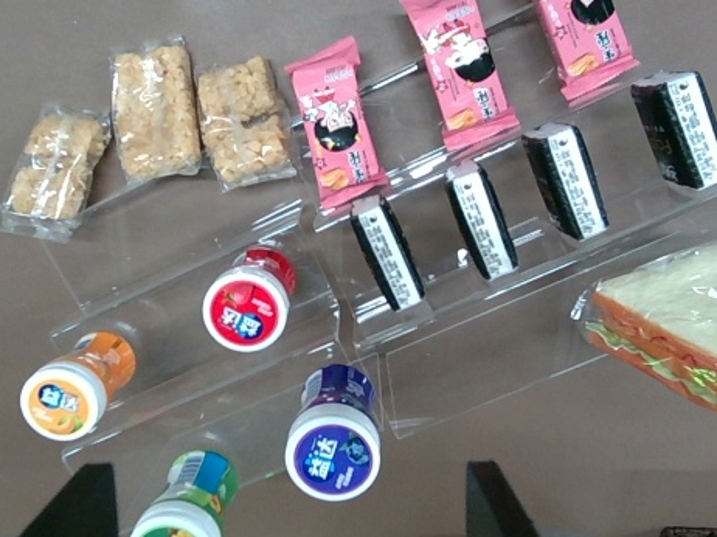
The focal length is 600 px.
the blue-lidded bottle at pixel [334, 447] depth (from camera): 340 mm
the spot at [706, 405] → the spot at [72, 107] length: 535 mm
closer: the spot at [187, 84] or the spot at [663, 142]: the spot at [663, 142]
